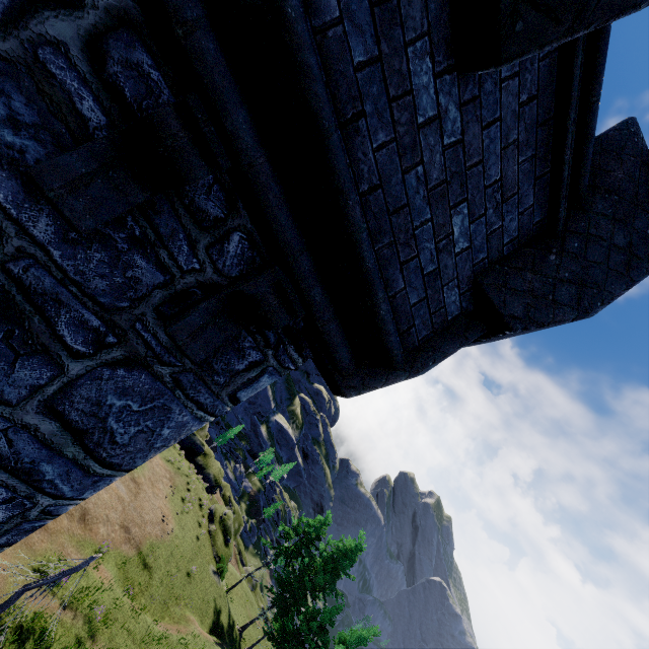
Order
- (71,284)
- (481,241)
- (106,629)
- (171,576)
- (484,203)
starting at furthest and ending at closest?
(171,576) → (106,629) → (481,241) → (484,203) → (71,284)

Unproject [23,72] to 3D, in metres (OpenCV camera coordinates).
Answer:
(-1.33, -1.11, 1.44)

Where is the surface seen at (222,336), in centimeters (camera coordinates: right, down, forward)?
(-72, 8, 229)

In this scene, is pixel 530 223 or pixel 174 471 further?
pixel 174 471

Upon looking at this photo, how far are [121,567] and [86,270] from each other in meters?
26.8

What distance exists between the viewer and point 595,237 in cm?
271

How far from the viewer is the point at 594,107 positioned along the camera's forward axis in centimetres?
233

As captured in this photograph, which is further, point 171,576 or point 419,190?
point 171,576

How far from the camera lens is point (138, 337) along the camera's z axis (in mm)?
2174

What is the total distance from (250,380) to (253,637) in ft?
144

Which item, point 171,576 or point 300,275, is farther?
point 171,576

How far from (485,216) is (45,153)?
8.63 ft

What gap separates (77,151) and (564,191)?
311 cm

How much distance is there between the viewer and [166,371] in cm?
237

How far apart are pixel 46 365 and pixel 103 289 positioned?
2.02ft

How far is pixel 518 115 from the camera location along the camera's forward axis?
2.06m

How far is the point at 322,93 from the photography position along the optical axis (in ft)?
4.86

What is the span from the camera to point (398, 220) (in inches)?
80.3

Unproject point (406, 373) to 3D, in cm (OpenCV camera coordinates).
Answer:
(66, 40, 263)

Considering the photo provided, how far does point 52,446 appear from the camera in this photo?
2.27m

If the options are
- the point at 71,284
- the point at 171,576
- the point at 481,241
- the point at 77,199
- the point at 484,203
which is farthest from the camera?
the point at 171,576

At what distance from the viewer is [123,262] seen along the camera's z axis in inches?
76.2

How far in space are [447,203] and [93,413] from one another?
2826 mm
